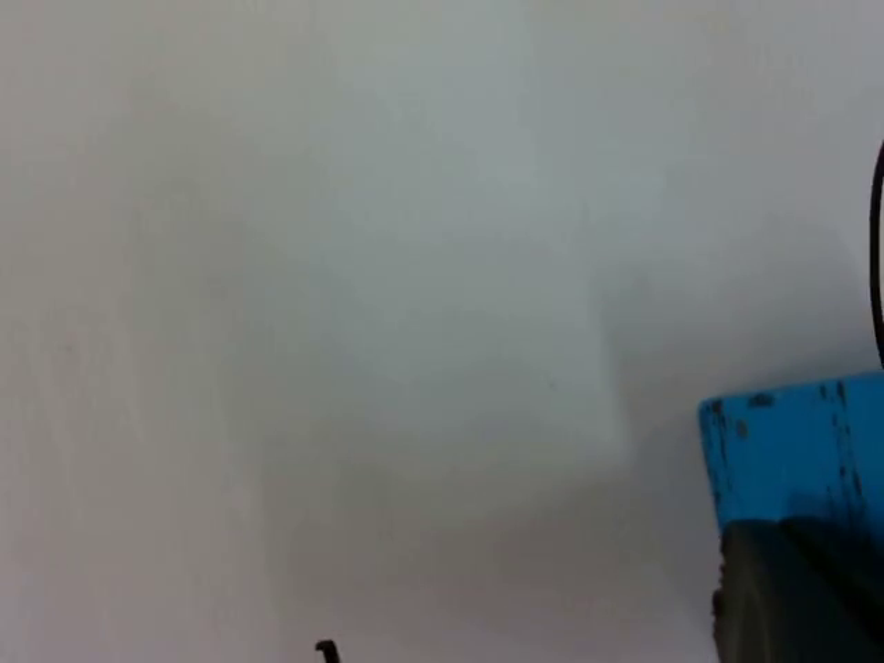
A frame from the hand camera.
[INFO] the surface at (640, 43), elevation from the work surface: 0 mm
